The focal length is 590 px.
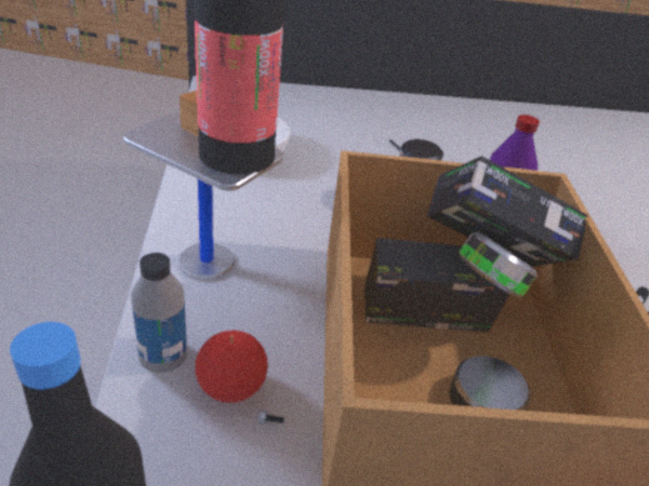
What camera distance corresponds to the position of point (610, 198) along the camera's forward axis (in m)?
1.083

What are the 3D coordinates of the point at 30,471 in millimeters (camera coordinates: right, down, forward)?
(-164, 127, 333)

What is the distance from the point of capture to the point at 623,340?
0.592m

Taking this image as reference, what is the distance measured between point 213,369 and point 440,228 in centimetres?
38.4

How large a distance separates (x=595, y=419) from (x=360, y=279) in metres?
0.407

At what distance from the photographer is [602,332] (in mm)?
634

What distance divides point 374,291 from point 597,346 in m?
0.253

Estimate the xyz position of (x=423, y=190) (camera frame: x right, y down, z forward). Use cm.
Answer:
(13.2, -7.0, 78.8)

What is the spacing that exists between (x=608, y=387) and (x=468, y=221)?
9.12 inches

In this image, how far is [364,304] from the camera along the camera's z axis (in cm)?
78.3

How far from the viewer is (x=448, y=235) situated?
32.78 inches

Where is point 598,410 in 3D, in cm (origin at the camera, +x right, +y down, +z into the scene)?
(29.3, 17.9, 62.7)

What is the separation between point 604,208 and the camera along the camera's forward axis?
105.2 centimetres

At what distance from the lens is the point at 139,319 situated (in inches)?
24.40

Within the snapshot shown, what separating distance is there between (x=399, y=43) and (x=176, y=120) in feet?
2.321

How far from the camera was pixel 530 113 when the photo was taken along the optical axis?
1355 millimetres

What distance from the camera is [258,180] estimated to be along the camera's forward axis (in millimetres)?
1003
